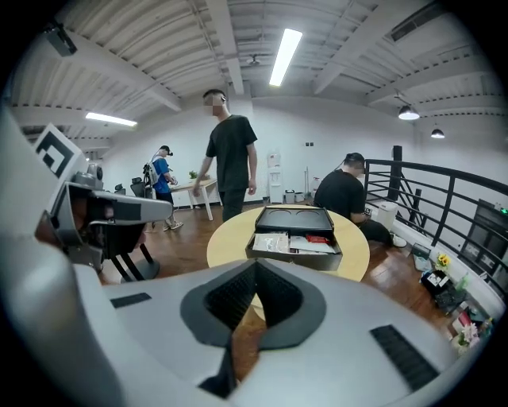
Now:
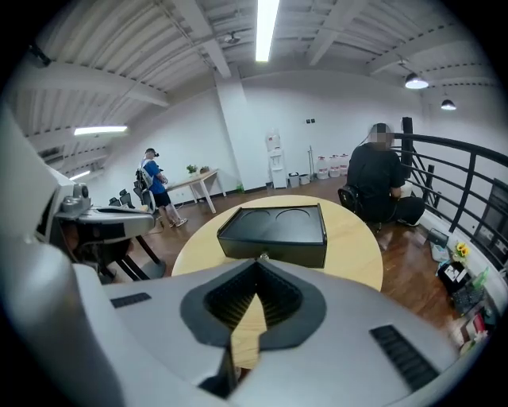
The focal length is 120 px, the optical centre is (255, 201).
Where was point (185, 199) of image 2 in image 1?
[181, 204]
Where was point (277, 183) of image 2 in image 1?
[273, 198]
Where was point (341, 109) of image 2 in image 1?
[338, 135]
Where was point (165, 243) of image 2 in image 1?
[158, 244]
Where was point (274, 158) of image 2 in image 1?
[273, 175]
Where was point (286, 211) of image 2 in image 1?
[301, 211]
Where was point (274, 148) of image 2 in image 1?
[274, 165]
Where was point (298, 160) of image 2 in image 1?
[294, 178]
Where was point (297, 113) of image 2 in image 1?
[298, 135]
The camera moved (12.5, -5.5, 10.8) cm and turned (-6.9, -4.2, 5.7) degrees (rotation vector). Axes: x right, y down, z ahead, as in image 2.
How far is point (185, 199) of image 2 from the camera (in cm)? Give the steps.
Same point in image 1: (181, 204)
Lens distortion: too large to triangulate
Depth by eye: about 315.1 cm
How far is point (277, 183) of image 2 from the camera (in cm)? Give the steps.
Same point in image 1: (273, 198)
Lens distortion: small
Corrected for the turn = (273, 198) rotated by (6.9, 4.2, -5.7) degrees = (281, 181)
Disparity in x = 281 - 277 = 4 px, too small to triangulate
Depth by eye: about 260.6 cm
